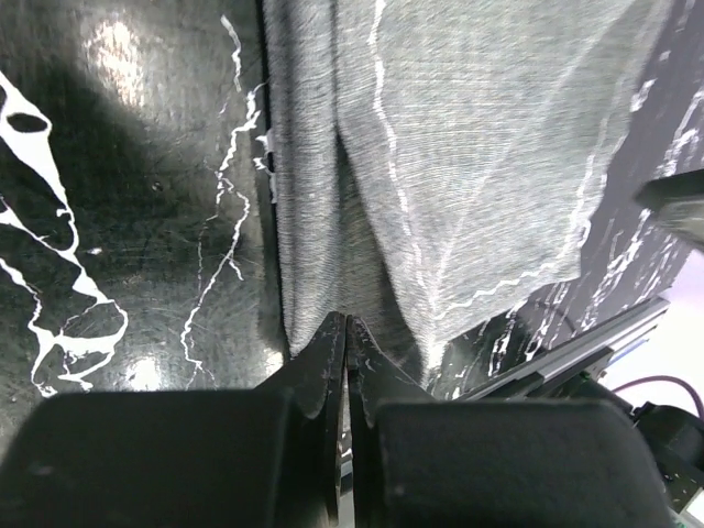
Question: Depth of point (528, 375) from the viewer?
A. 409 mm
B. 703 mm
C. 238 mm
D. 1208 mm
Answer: A

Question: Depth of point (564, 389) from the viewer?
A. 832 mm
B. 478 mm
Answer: B

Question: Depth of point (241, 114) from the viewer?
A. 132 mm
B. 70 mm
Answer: A

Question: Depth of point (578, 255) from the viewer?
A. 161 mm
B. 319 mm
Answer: B

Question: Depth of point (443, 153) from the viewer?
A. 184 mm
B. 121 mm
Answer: A

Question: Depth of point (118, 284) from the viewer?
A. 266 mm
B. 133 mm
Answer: B

